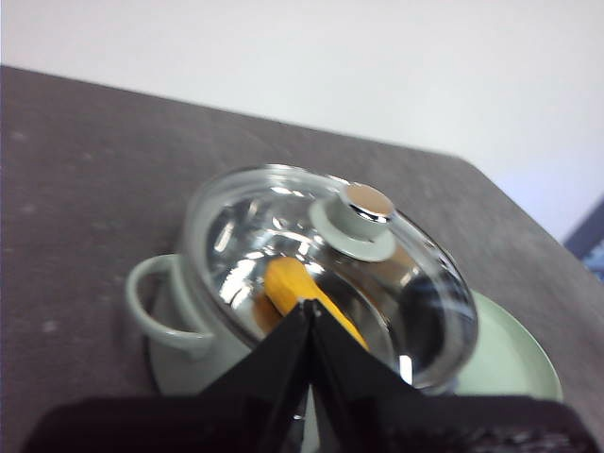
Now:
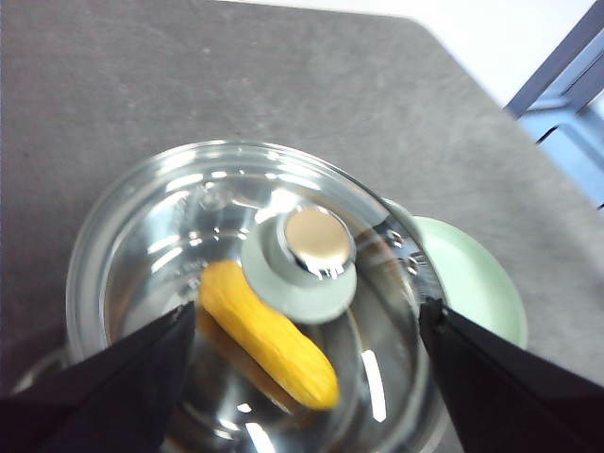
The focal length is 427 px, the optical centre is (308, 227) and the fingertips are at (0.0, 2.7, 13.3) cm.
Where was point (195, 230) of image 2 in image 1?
[268, 245]
